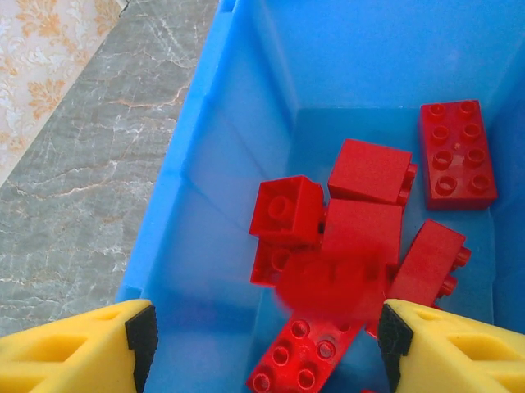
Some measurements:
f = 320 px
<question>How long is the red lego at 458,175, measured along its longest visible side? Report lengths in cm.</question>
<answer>A ruler laid along the red lego at 458,175 would read about 6.5 cm.</answer>
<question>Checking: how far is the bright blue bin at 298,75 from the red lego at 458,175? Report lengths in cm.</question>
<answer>The estimated distance from the red lego at 458,175 to the bright blue bin at 298,75 is 11.2 cm.</answer>
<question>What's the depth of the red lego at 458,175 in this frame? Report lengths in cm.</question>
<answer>The camera is separated from the red lego at 458,175 by 17.6 cm.</answer>
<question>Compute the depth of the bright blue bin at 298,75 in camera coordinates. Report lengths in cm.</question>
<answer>The bright blue bin at 298,75 lies at roughly 20.6 cm from the camera.</answer>
